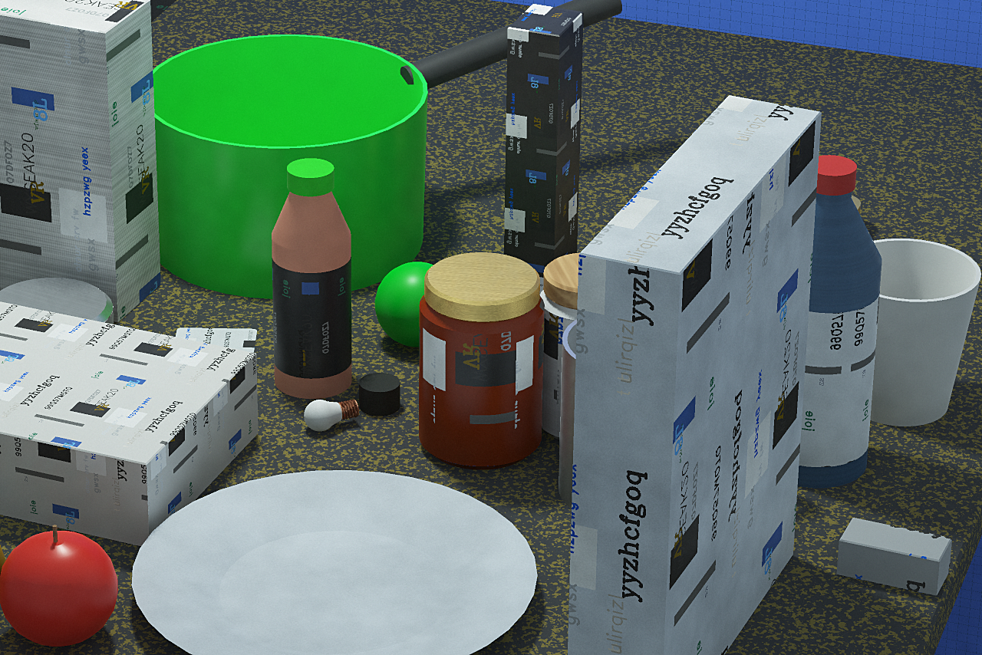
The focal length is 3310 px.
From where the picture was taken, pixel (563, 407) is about 6.6 ft away.
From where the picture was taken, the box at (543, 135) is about 7.3 ft away.
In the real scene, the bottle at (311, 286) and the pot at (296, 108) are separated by 1.1 ft, point to point.
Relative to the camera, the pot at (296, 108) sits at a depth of 7.9 ft.
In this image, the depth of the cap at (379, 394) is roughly 7.0 ft.
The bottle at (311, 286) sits 6.9 ft from the camera.
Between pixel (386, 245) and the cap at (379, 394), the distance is 0.6 ft.
